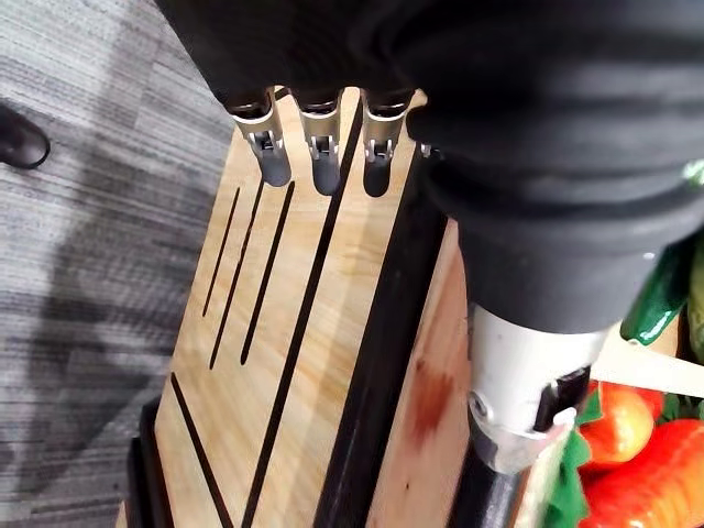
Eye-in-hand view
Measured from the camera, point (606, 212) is 5.1 cm away.
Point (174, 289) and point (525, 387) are 65.8 cm apart.
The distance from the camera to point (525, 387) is 7.7 cm.
